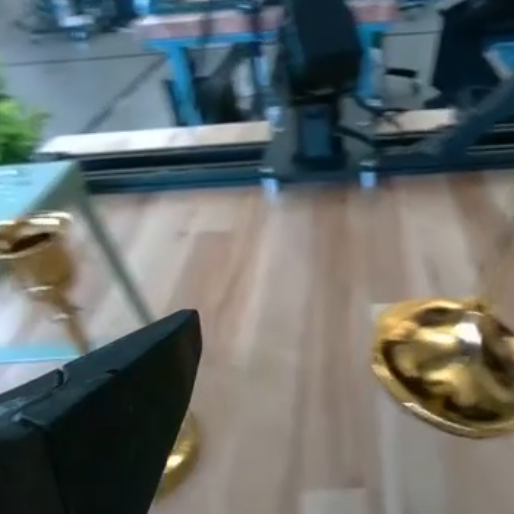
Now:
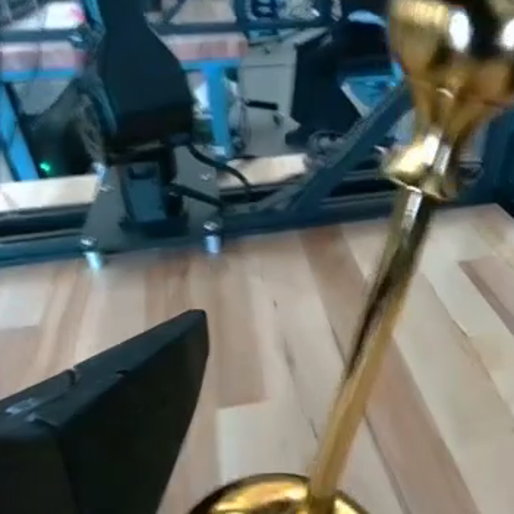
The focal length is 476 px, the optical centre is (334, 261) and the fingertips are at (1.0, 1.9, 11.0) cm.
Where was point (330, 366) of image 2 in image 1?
[467, 280]
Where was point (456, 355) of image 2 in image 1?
out of view
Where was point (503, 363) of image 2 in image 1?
out of view
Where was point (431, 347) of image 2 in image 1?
out of view
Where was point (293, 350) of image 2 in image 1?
[436, 267]
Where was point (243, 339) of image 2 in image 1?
[393, 256]
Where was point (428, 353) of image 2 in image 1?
out of view
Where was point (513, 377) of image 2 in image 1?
out of view
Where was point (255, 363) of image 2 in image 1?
[402, 275]
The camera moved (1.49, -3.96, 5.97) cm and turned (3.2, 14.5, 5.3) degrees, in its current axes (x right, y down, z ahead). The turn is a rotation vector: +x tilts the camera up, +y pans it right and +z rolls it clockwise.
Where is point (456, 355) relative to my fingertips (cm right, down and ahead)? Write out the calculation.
In image 1: out of view, so can't triangulate
Depth ≈ 34.2 cm
Right of the camera = (x - centre x) * depth / focal length = (456 - 334) * 34.2 / 476 = 8.8 cm
Down from the camera = (y - centre y) * depth / focal length = (355 - 261) * 34.2 / 476 = 6.8 cm
Offset = (right, down, depth) - fingertips = (8.8, 6.8, 34.2) - (1.0, 1.9, 11.0) = (7.8, 4.9, 23.2) cm
Between the fingers? no
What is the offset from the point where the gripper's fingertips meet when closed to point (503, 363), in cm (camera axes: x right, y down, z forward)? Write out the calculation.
In image 1: out of view, so can't triangulate
Depth ≈ 33.5 cm
Right of the camera ≈ 12.0 cm
Down from the camera ≈ 7.3 cm
Offset = (right, down, depth) - fingertips = (12.0, 7.3, 33.5) - (1.0, 1.9, 11.0) = (11.0, 5.4, 22.5) cm
Between the fingers? no
